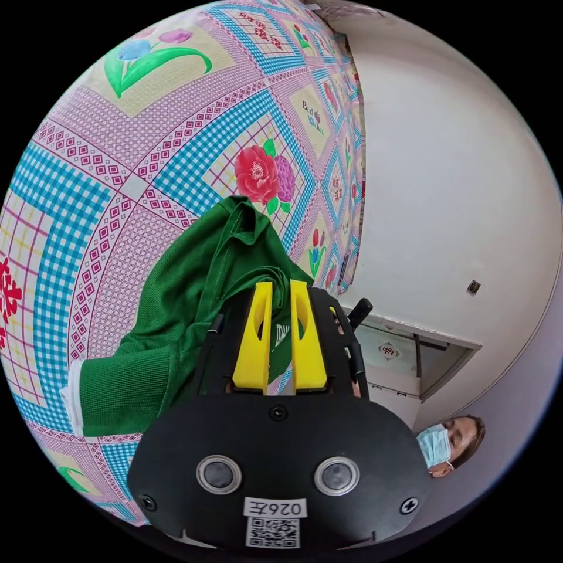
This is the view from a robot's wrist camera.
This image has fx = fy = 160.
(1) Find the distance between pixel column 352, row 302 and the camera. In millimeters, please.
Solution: Approximately 1241 mm.
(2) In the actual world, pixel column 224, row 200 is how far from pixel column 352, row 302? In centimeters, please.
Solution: Straight line: 126.5 cm.
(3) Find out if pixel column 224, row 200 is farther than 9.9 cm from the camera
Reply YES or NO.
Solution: YES
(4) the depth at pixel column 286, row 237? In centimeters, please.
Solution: Its depth is about 27.6 cm.
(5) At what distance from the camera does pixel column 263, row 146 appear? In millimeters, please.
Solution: Its depth is about 168 mm.
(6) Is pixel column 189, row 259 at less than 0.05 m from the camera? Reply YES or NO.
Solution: NO
